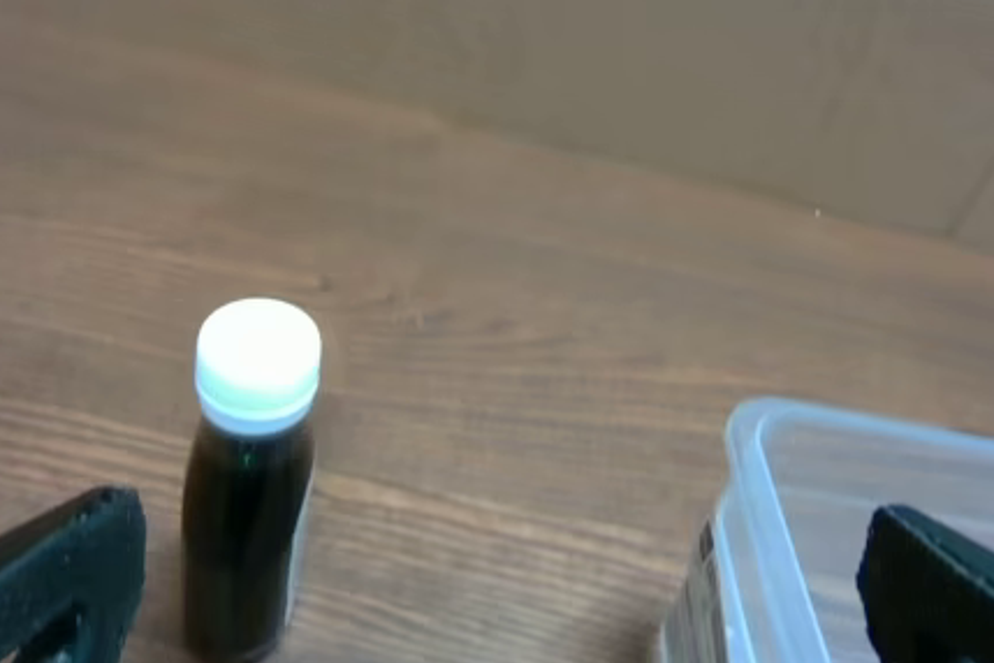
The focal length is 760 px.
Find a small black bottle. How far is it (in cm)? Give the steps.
Position in the image: (249, 481)
Edge pixels: (185, 478), (310, 490)
Size in the image = √((310 − 185)² + (490 − 478)²) = 126 px
Physical size ≈ 3.2 cm
Depth = focal length × physical size ÷ size in the image = 760 × 3.2 ÷ 126 = 19.3 cm
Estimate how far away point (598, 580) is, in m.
0.277
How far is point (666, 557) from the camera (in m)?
0.293
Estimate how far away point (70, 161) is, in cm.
42.9
